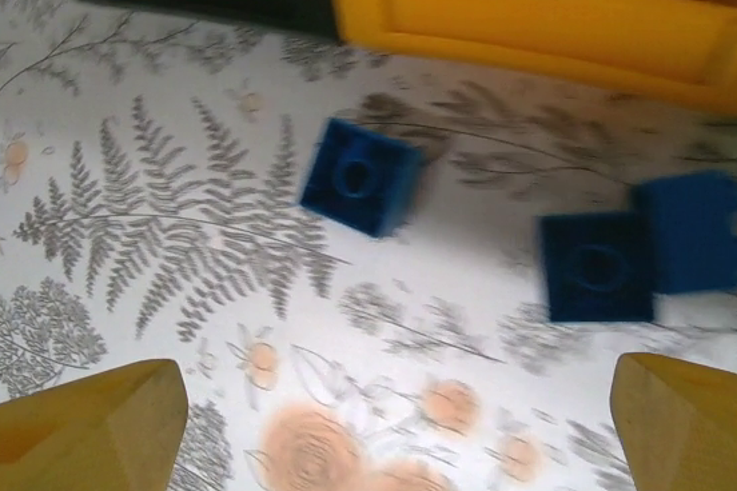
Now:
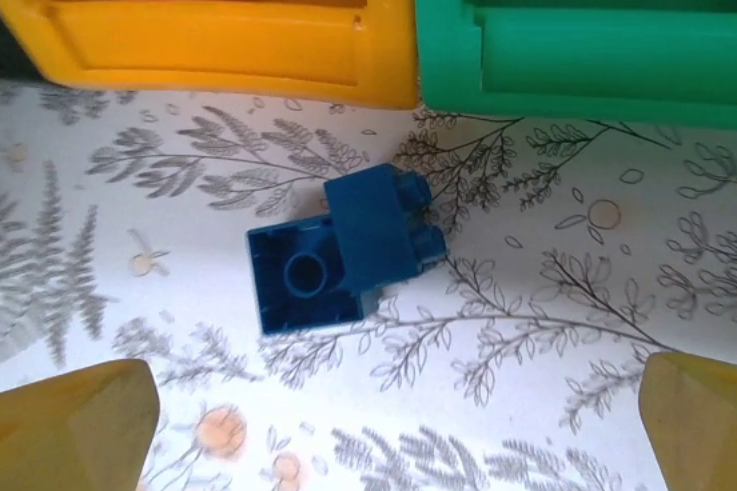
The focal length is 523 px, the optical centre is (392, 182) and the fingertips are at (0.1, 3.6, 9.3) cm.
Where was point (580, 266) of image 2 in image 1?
out of view
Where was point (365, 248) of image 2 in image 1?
[691, 255]
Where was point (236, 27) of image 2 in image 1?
[590, 10]
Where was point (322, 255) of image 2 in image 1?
[624, 253]
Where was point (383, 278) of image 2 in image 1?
[700, 286]
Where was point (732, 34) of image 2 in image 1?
out of view
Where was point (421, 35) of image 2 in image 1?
out of view
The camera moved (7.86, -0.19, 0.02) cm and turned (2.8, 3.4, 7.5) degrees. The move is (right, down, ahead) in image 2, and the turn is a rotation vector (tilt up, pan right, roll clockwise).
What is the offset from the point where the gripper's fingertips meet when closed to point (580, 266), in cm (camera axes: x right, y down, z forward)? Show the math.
In image 1: out of view, so can't triangulate
Depth: about 15.5 cm
Right of the camera = (x - centre x) * depth / focal length = (580 - 392) * 15.5 / 523 = 5.6 cm
Down from the camera = (y - centre y) * depth / focal length = (266 - 182) * 15.5 / 523 = 2.5 cm
From the fingertips = (right, down, depth) - fingertips = (5.6, 2.5, 15.5) - (0.1, 3.6, 9.3) = (5.5, -1.1, 6.2) cm
Between the fingers? no
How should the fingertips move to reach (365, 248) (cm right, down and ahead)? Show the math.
In image 1: (691, 255)
Lens distortion: small
Corrected for the turn = (691, 255) rotated by (-2.8, -3.4, -7.5) degrees = (661, 242)
Shift in x = 661 - 365 = 296 px
Pixels from centre = 661 - 392 = 269 px
Depth = (focal length * move right - pixels from centre * move ahead) / shift = (523 * 7.86 - 269 * 0.02) / 296 = (4110.78 - 5.38) / 296 = 4105.4 / 296 = 13.9 cm
Right of the camera = (x - centre x) * depth / focal length = (365 - 392) * 13.9 / 523 = -0.7 cm
Down from the camera = (y - centre y) * depth / focal length = (248 - 182) * 13.9 / 523 = 1.8 cm
From the fingertips = (right, down, depth) - fingertips = (-0.7, 1.8, 13.9) - (0.1, 3.6, 9.3) = (-0.8, -1.8, 4.6) cm
Between the fingers? no
